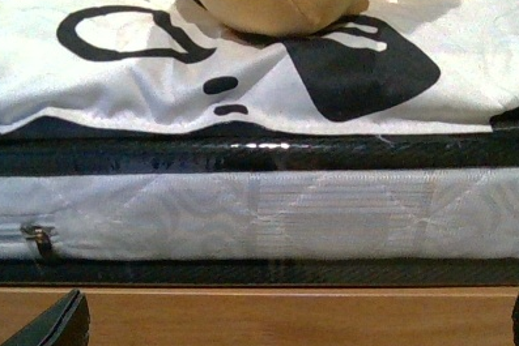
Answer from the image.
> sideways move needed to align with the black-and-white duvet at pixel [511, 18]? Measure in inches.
Right: 5.1 in
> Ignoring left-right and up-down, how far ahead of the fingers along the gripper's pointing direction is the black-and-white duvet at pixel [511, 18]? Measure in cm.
~21.3 cm
